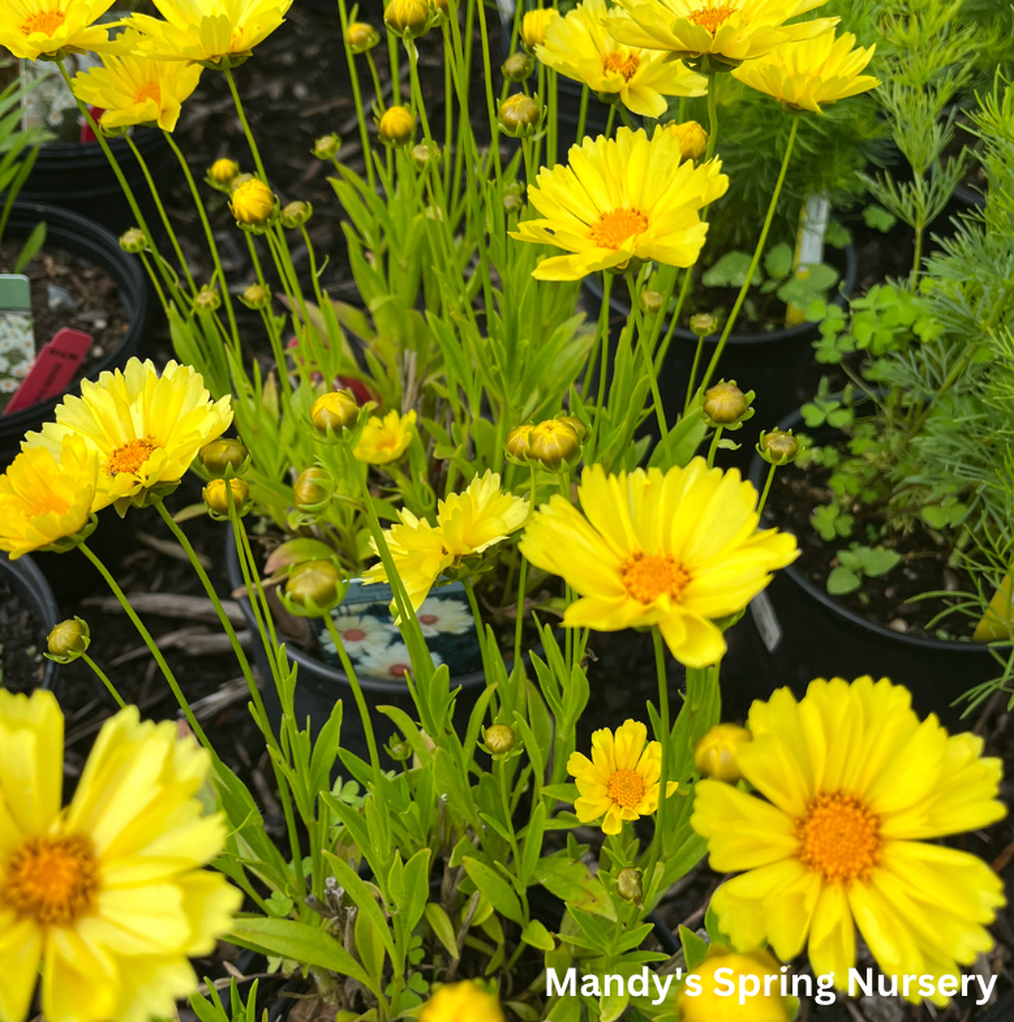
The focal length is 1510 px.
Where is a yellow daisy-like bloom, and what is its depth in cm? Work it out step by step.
Position in the image: (855, 832)
Edge pixels: (751, 730), (980, 952)
Apparent size = √((980 − 751)² + (952 − 730)²) = 319 px
Real size ≈ 5.5 cm
Depth = focal length × real size / apparent size = 1510 × 5.5 / 319 = 26.0 cm
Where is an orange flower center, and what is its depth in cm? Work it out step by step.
Position in the image: (840, 838)
Edge pixels: (816, 799), (866, 879)
Apparent size = √((866 − 816)² + (879 − 799)²) = 94 px
Real size ≈ 1.6 cm
Depth = focal length × real size / apparent size = 1510 × 1.6 / 94 = 25.7 cm
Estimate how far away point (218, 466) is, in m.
0.304
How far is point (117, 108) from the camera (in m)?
0.368
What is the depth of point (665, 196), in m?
0.307
